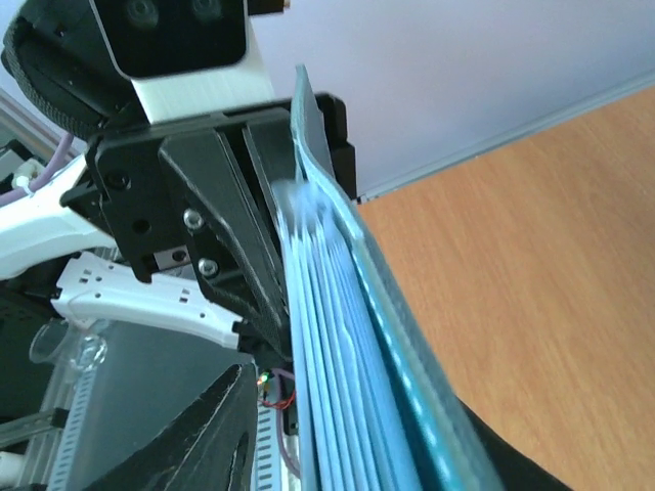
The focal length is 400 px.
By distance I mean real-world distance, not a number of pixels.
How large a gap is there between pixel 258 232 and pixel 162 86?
6.9cm

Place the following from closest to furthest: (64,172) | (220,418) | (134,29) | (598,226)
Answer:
(220,418) → (134,29) → (64,172) → (598,226)

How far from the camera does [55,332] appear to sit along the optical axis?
0.686 m

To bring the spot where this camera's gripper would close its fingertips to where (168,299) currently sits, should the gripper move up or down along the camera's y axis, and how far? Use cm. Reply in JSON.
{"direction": "down", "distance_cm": 2.6}

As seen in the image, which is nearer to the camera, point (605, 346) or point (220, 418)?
point (220, 418)

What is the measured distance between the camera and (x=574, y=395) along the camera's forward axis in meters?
0.396

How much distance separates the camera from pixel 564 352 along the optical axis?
0.421 metres

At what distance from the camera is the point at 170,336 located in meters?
0.692

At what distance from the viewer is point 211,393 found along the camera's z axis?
0.075m

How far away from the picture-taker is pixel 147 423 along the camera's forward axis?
607 millimetres

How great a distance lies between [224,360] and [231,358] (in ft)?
0.046

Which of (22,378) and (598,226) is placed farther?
(22,378)

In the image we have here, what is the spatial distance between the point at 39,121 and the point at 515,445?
0.750 meters

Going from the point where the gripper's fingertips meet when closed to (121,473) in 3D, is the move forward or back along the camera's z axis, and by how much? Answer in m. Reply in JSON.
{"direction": "back", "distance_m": 0.044}

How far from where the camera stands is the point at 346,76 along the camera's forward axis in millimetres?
586

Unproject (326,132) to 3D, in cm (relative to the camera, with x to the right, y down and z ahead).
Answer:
(0.1, -4.6, 16.8)

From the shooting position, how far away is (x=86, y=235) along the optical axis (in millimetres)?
314

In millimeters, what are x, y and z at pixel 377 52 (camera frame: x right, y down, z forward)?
(74, -268, 564)

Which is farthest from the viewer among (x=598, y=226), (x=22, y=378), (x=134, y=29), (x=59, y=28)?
(x=22, y=378)

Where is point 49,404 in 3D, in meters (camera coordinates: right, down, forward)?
(-0.504, 0.297, 0.729)

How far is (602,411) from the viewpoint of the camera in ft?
1.246

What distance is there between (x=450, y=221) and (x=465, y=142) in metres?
0.190

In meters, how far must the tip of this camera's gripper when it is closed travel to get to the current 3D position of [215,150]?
0.078

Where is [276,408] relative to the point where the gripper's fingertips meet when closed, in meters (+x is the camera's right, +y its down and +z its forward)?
(-0.062, 0.180, 0.420)

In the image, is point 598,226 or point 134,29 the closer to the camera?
point 134,29

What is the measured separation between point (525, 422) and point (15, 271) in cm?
51.5

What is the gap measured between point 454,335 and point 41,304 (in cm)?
45.8
